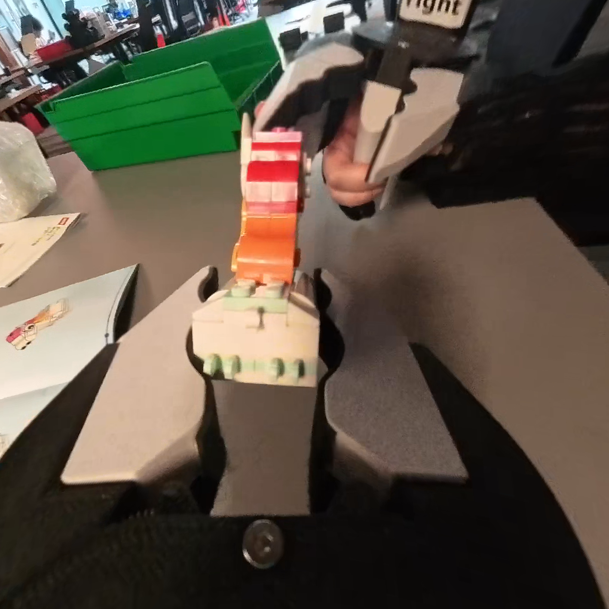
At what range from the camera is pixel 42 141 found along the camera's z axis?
13.595ft

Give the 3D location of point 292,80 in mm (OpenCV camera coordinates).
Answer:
(-7, -103, 160)

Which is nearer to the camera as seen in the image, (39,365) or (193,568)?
(193,568)

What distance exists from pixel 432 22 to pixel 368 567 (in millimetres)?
285

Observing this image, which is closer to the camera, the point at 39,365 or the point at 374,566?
the point at 374,566

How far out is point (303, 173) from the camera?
118 millimetres

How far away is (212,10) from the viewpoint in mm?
4859

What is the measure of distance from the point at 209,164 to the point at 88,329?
0.285 metres

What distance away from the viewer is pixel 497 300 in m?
0.212

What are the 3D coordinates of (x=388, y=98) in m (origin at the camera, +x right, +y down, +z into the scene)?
(0.048, -0.123, 0.215)

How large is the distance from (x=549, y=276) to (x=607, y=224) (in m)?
0.262

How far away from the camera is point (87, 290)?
0.927 ft

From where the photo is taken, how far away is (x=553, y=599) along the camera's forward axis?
52 mm

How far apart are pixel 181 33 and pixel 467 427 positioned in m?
4.878

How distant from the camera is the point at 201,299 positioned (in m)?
0.110

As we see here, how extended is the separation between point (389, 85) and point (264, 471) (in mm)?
226

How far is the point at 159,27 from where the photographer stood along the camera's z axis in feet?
12.778

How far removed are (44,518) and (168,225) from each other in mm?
335

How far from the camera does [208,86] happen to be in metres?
0.385

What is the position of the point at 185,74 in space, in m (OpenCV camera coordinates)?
(-0.137, -0.257, 0.374)
